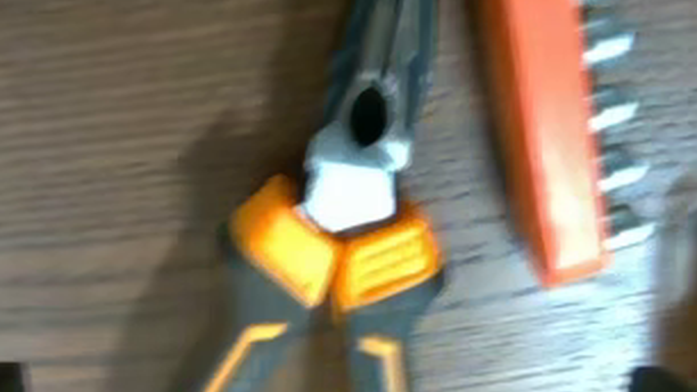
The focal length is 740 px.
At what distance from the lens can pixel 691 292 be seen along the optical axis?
0.535 ft

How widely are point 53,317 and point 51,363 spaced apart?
0.037 ft

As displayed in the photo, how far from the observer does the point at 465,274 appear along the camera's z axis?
158mm

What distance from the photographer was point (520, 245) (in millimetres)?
156

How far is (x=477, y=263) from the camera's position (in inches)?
6.17

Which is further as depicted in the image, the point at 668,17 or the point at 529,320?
the point at 529,320

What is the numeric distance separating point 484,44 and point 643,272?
0.202 ft

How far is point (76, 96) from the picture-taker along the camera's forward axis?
137 millimetres

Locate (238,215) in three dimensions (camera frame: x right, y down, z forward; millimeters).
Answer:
(-20, 3, 136)

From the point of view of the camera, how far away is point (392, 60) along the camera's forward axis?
4.90 inches

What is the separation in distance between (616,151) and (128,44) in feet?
0.304

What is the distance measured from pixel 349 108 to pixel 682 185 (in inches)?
2.88

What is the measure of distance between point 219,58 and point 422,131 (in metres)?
0.041

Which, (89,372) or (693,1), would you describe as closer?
(693,1)

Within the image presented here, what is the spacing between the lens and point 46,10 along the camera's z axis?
5.14 inches

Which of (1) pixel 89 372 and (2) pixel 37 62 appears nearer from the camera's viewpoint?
(2) pixel 37 62

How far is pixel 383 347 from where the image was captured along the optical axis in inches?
5.51

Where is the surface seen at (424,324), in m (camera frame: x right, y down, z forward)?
(0.016, 0.027, 0.162)

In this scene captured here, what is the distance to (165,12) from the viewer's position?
0.433ft

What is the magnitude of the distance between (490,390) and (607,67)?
2.97 inches

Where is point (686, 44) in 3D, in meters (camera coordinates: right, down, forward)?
(0.064, -0.029, 0.141)
